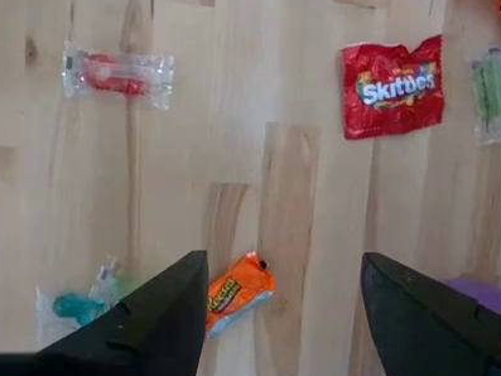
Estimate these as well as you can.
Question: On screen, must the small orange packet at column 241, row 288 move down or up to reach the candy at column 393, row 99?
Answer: Up

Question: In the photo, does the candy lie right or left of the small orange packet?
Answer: Right

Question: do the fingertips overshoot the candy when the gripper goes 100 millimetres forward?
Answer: No

